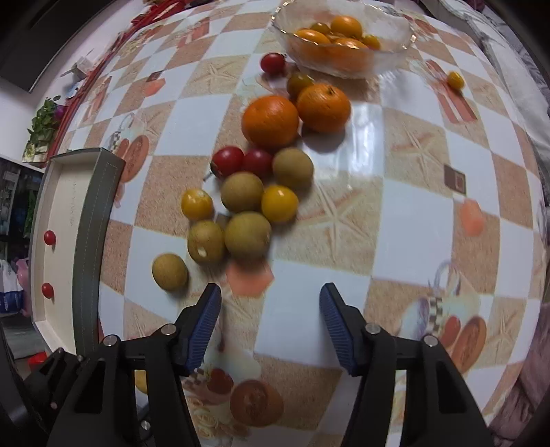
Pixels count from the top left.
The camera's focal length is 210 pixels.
the spot at x=299, y=216 observed depth (inches): 5
the spot at x=131, y=224 depth value (inches): 6
the spot at x=402, y=285 z distance from camera (inches): 5
range to the checked tablecloth seen at x=412, y=224 (inches): 5
depth reading for the spot at x=279, y=107 (inches): 4
the spot at x=131, y=208 z distance from camera (inches): 6
